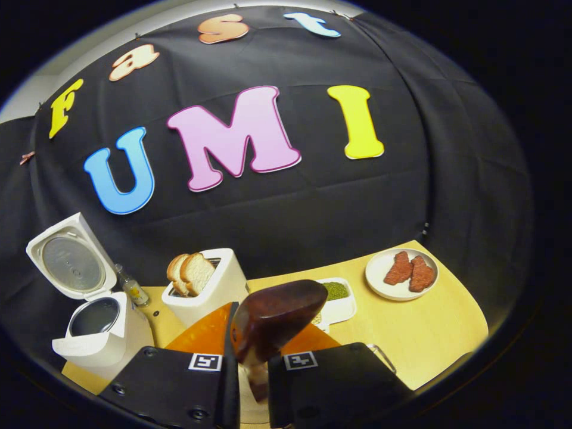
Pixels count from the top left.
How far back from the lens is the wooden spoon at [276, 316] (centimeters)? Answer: 5.7
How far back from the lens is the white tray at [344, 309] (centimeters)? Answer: 35.7
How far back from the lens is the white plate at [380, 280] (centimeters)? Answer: 41.4
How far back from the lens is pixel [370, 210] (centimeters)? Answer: 63.3
